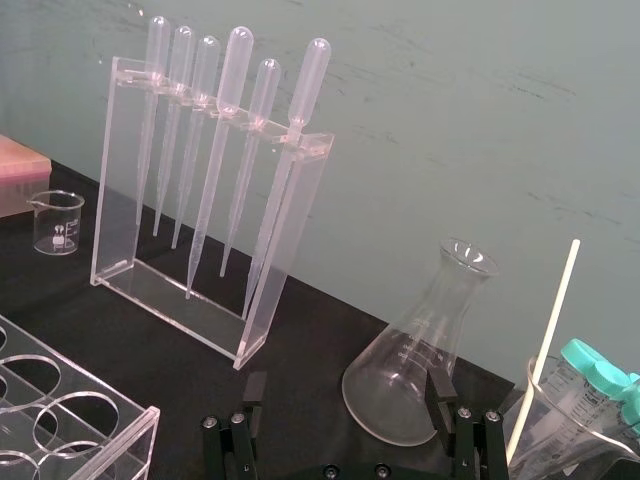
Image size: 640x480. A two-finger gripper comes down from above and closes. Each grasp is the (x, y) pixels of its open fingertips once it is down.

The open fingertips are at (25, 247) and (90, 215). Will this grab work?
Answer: Yes

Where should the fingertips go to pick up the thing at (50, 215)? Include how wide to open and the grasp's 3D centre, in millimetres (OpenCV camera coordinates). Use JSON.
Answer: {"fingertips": [[14, 226], [95, 229]], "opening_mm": 63, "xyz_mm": [-247, -17, 361]}

